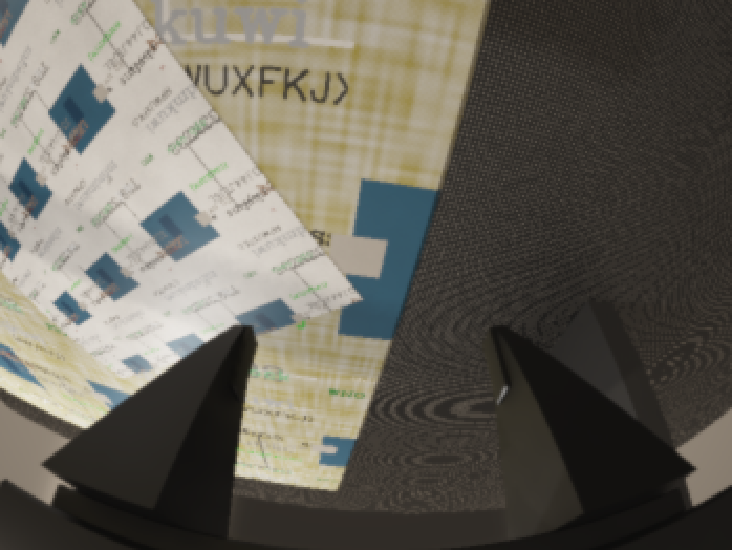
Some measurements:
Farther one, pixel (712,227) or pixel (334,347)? Pixel (712,227).
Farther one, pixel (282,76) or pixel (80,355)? Pixel (80,355).
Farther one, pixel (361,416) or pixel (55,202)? Pixel (361,416).
